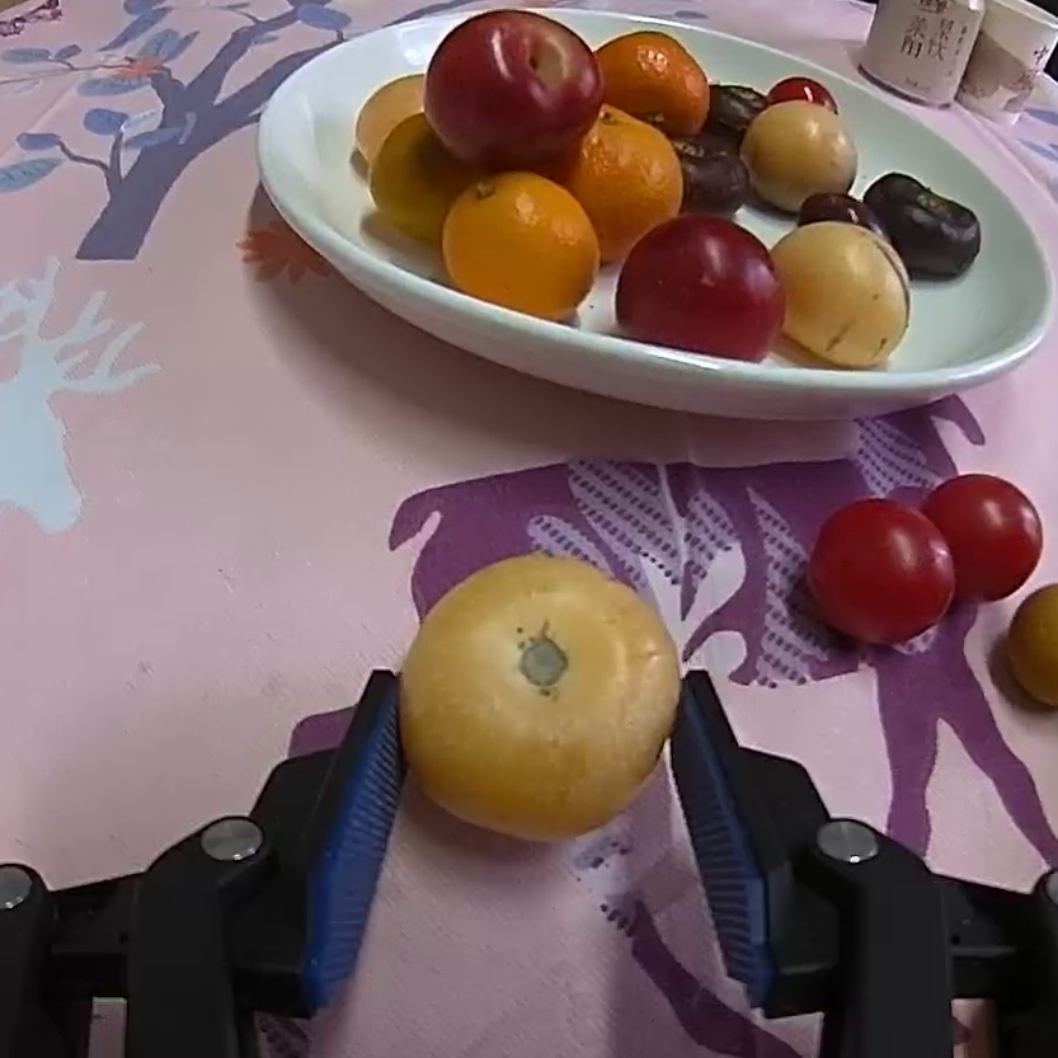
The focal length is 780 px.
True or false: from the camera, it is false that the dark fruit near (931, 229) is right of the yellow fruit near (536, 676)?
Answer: false
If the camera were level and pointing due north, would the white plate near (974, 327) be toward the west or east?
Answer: east
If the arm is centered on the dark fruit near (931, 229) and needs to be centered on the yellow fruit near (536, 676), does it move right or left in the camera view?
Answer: left
